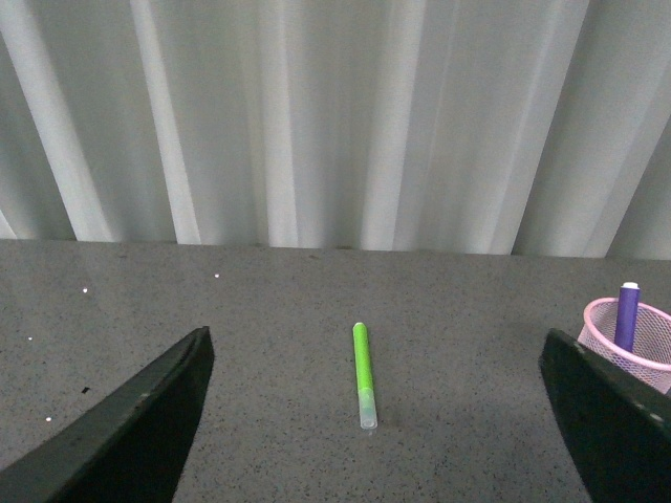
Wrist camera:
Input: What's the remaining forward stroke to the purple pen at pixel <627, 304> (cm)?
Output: 24.0 centimetres
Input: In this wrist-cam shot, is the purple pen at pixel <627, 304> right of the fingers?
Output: yes
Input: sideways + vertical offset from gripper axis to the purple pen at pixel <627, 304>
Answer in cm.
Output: right: 26.8 centimetres, down: 16.6 centimetres
